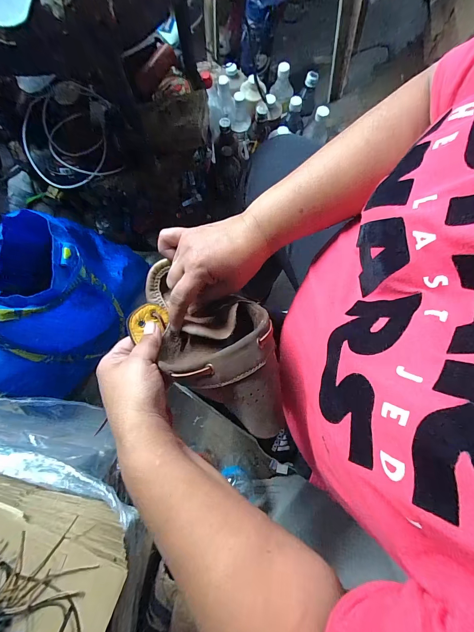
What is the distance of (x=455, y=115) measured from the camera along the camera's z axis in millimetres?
181

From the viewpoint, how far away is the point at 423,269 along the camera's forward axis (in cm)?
17.2

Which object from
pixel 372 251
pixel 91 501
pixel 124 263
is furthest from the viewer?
pixel 124 263

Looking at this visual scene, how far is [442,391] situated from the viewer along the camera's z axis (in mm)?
133

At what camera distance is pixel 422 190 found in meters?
0.177

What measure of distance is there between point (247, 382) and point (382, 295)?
4.64 inches

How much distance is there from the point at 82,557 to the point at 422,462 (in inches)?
12.62

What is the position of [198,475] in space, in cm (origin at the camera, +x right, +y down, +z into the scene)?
(-3.0, 12.2, 22.2)

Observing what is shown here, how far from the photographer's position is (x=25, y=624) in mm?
261

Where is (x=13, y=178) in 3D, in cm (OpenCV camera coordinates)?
(-57.7, -35.4, 75.1)

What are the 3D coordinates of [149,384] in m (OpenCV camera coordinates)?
(-0.074, 0.058, 0.245)

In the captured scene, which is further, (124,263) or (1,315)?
(124,263)

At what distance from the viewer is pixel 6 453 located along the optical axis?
0.342m

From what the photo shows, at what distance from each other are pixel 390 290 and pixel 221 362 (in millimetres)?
131

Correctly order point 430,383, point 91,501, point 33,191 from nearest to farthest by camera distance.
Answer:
point 430,383 < point 91,501 < point 33,191

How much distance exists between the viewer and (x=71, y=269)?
0.417 metres

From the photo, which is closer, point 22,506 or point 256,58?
point 22,506

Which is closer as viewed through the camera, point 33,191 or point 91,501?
point 91,501

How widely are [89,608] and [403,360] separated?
350mm

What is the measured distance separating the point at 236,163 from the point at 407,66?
0.801 metres

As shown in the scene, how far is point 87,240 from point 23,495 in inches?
18.45

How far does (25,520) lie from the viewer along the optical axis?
0.288 m

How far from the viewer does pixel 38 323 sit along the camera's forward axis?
1.438 feet
